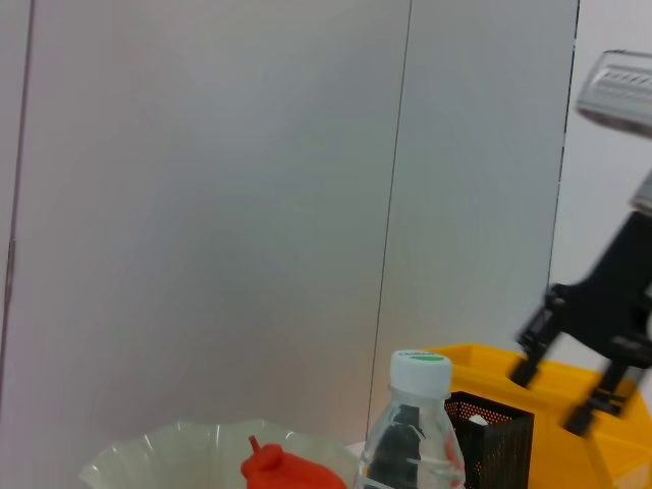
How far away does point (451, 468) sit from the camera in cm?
31.5

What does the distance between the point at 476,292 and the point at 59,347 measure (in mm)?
560

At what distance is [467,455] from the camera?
460 mm

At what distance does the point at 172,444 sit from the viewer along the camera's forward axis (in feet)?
1.739

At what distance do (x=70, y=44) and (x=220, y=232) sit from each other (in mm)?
192

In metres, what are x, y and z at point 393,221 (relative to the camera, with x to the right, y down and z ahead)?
(0.086, -0.030, 0.718)

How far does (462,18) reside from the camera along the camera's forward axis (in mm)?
776

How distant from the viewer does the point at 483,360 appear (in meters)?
0.717

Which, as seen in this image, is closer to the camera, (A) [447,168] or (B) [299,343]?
(B) [299,343]

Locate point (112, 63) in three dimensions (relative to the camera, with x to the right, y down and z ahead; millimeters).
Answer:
(-158, -141, 479)

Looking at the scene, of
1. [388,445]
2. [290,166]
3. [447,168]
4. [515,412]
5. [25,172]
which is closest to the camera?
[388,445]

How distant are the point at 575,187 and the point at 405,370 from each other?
29.97 inches

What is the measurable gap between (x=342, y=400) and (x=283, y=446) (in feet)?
0.491

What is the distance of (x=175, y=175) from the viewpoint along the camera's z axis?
0.523 meters

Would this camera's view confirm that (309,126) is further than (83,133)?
Yes

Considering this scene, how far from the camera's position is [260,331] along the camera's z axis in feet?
1.963

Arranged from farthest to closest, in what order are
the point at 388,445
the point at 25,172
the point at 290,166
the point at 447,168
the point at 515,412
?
1. the point at 447,168
2. the point at 290,166
3. the point at 515,412
4. the point at 25,172
5. the point at 388,445

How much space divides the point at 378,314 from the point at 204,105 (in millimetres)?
316

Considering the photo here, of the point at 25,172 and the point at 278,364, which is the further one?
the point at 278,364

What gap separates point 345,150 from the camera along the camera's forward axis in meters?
0.655

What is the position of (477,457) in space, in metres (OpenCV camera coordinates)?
(0.114, 0.153, 0.454)

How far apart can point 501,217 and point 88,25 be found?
2.000 feet

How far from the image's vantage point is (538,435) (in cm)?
54.7
